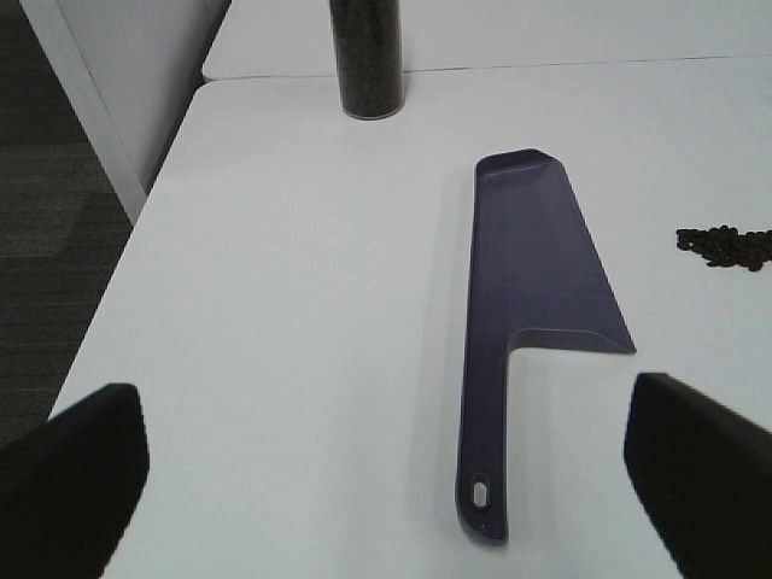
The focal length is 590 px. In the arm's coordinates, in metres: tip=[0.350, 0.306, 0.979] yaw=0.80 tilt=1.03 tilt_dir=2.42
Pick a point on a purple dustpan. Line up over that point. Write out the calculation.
Purple dustpan: pixel (537, 300)
Going straight down, the gripper lands: below the image
Offset right in the image ≈ 0.101 m
Offset up in the image ≈ 0.201 m
Image right, in the arm's axes = (cos(yaw), sin(yaw)) = (cos(0.80), sin(0.80)) = (0.697, 0.717)
Image up, in the arm's axes = (-sin(yaw), cos(yaw)) = (-0.717, 0.697)
Move = offset right · image right + offset up · image up = 0.101 · (0.697, 0.717) + 0.201 · (-0.717, 0.697) = (-0.074, 0.213) m
Target = tip + move = (0.350, 0.306) + (-0.074, 0.213) = (0.276, 0.519) m
Length of the move = √((-0.074)² + 0.213²) = 0.225 m
Lined up before moving (within 0.02 m)? 0.225 ≥ 0.02, so no
